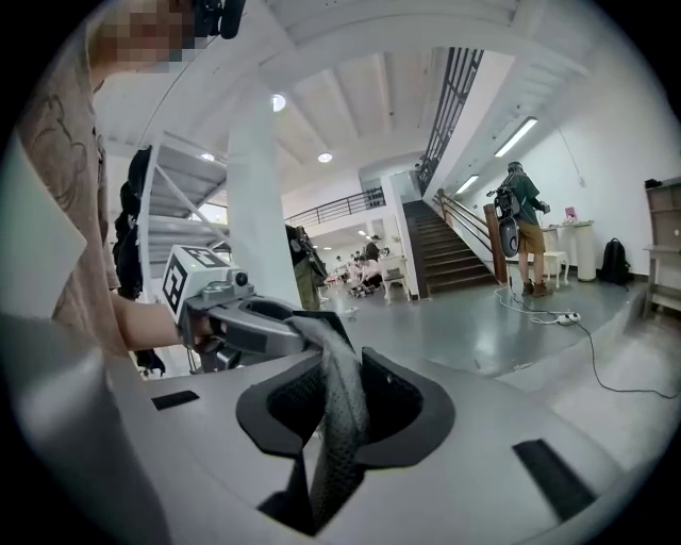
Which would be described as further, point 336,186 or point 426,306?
point 336,186

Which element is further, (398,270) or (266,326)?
(398,270)

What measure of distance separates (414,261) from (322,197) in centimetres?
577.2

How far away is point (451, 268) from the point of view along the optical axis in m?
2.634

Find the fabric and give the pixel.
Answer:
[343,420]

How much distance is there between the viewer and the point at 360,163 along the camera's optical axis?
19.809 ft

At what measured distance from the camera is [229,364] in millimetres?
132

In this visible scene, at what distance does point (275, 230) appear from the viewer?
32.36 inches

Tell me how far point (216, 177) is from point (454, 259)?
11.722 feet

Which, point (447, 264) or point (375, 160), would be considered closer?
point (447, 264)

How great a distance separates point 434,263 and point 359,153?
5.894 metres

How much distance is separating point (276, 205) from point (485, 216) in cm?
290.4

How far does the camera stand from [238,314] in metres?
0.131

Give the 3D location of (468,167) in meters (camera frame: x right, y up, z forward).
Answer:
(2.797, 2.435, 2.811)

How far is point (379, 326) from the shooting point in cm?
177.2

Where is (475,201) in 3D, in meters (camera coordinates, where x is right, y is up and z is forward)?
(3.862, 2.157, 3.909)

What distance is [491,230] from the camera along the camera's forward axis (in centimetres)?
195.6

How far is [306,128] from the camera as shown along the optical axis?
4.483 metres
